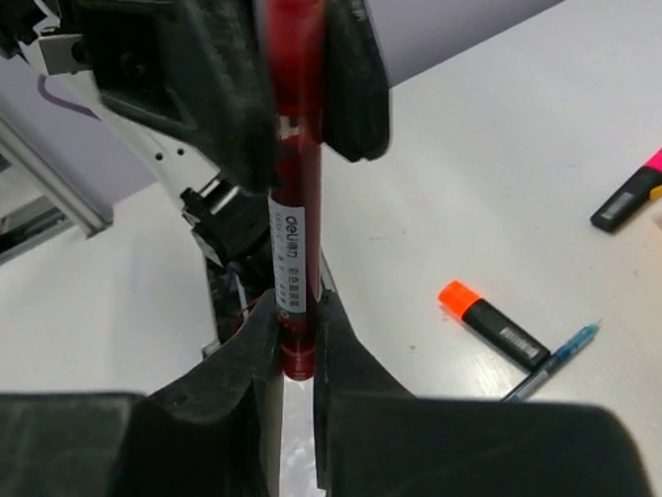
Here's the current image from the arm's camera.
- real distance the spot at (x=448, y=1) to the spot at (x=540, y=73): 18.9cm
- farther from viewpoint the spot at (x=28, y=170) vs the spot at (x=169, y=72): the spot at (x=28, y=170)
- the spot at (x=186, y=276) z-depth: 63.1cm
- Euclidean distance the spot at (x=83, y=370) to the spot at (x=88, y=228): 26.2cm
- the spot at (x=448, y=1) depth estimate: 72.5cm
